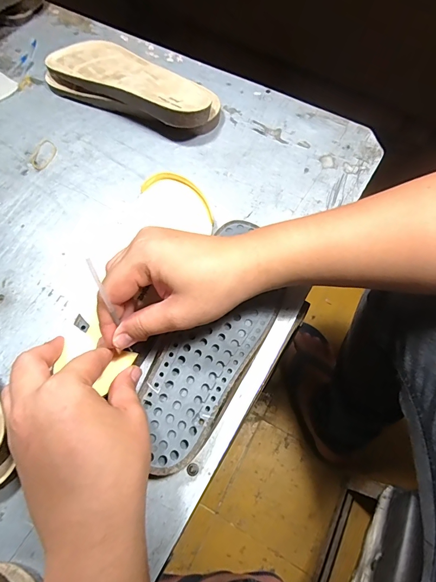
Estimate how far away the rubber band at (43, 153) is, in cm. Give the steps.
Endpoints: (52, 142), (34, 168)
Actual size ~ 4.3 cm
Size in the image = sqrt((52 - 34)**2 + (168 - 142)**2) = 32 px
Focal length ~ 350 px
Distance = focal length * actual size / size in the image = 350 * 4.3 / 32 = 47.0 cm
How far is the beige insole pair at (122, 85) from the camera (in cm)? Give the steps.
Endpoints: (47, 56), (217, 116)
Actual size ~ 25.5 cm
Size in the image = sqrt((217 - 47)**2 + (116 - 56)**2) = 180 px
Distance = focal length * actual size / size in the image = 350 * 25.5 / 180 = 49.6 cm
